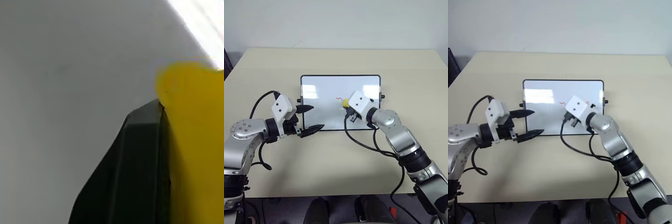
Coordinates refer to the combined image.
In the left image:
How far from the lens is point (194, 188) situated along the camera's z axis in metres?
0.08

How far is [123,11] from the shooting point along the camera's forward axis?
0.545 feet

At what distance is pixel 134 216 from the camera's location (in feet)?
0.21

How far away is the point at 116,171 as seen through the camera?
74 millimetres

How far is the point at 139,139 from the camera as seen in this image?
81 millimetres

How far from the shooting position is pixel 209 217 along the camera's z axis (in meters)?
0.08

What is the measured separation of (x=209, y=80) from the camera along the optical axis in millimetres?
92

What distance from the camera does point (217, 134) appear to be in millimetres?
88

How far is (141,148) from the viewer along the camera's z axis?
7.8 cm
